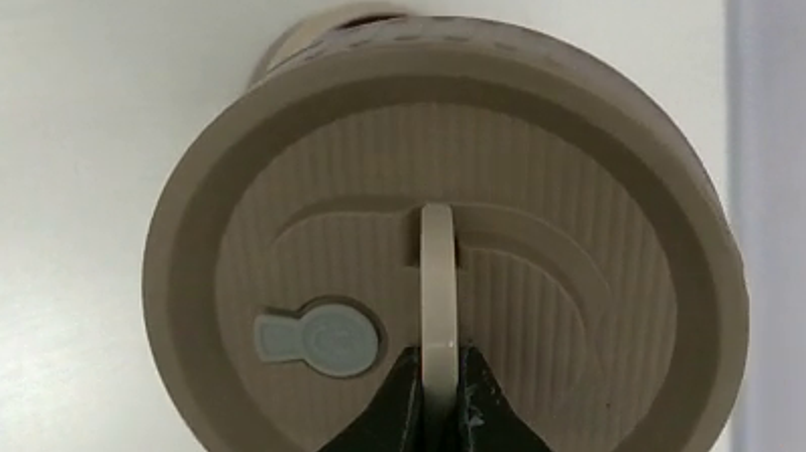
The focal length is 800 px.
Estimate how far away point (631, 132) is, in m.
0.13
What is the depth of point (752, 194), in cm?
53.4
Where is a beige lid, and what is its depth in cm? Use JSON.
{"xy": [623, 311], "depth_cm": 14.7}
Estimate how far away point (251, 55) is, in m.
0.37
